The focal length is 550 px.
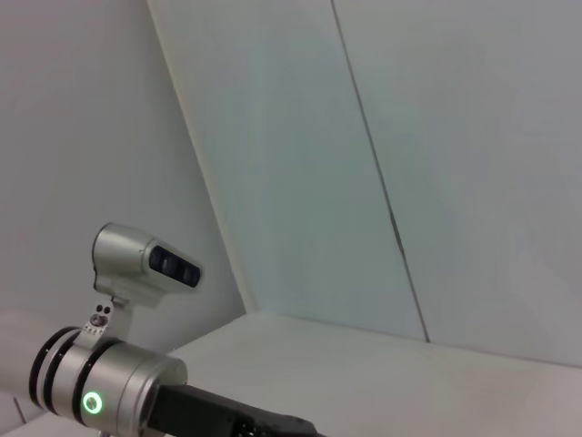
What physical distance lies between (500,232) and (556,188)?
73 mm

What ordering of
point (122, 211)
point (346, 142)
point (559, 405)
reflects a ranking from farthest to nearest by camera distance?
point (122, 211) > point (346, 142) > point (559, 405)

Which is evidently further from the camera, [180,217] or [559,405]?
[180,217]

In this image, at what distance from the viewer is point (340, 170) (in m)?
0.665

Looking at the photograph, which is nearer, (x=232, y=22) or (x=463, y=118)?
(x=463, y=118)

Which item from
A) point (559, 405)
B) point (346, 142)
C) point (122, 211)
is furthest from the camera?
point (122, 211)

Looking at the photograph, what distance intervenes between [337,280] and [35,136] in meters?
0.456

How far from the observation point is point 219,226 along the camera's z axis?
931mm

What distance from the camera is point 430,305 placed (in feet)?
2.080

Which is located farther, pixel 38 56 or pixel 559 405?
pixel 38 56

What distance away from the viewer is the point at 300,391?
633 millimetres

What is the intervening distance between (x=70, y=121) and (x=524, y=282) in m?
0.626

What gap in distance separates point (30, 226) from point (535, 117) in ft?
2.109

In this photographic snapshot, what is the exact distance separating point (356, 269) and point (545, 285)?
250 millimetres

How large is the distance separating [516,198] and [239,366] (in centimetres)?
43.8

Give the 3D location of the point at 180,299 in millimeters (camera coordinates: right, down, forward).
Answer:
(-191, 131, 903)

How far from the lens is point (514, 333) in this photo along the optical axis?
1.840ft

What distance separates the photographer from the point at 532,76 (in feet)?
1.498

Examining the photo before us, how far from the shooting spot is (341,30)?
0.592 metres

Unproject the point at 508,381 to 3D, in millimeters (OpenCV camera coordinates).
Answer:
(206, 156, 541)

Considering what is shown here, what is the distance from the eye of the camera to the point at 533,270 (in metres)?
0.519

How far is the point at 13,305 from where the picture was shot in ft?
2.463

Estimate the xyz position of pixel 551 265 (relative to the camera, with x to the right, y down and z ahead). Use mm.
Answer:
(230, 41, 503)
